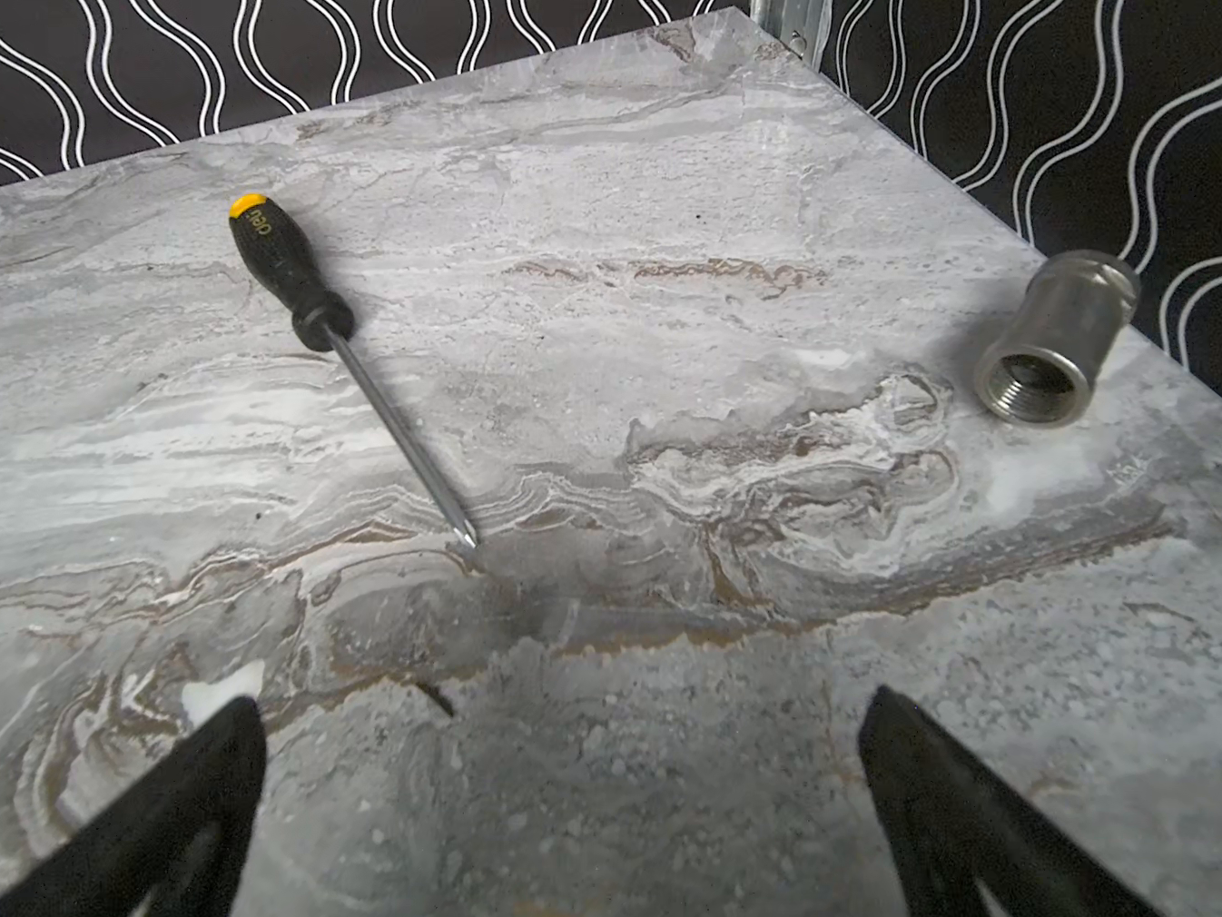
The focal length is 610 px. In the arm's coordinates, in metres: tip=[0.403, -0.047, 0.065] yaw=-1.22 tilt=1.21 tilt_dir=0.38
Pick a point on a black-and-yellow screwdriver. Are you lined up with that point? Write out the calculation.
Black-and-yellow screwdriver: at (270, 236)
Where the gripper would land, going straight down: (598, 809)
Offset right in the picture: about -0.131 m
Offset up in the picture: about 0.184 m
Picture right, in the arm's axes = (cos(yaw), sin(yaw)) = (cos(-1.22), sin(-1.22)) = (0.344, -0.939)
Picture up, in the arm's axes = (-sin(yaw), cos(yaw)) = (0.939, 0.344)
Move = offset right * picture right + offset up * picture up = -0.131 * (0.344, -0.939) + 0.184 * (0.939, 0.344) = (0.128, 0.186) m
Target = tip + move = (0.403, -0.047) + (0.128, 0.186) = (0.531, 0.139) m
Distance to move = sqrt(0.128^2 + 0.186^2) = 0.226 m
Lined up (within 0.02 m)? 0.226 >= 0.02, so no
